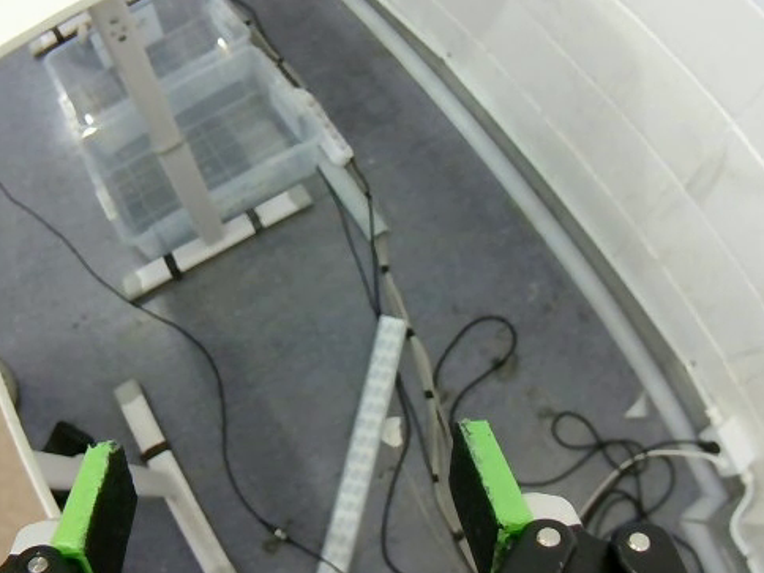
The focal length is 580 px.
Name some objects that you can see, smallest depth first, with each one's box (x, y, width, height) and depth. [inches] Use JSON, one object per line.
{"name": "black cable", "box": [519, 410, 125, 90], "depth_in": 45.6}
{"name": "white power outlet", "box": [297, 88, 57, 79], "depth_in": 54.6}
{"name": "clear plastic bin", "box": [82, 47, 238, 212], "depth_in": 58.0}

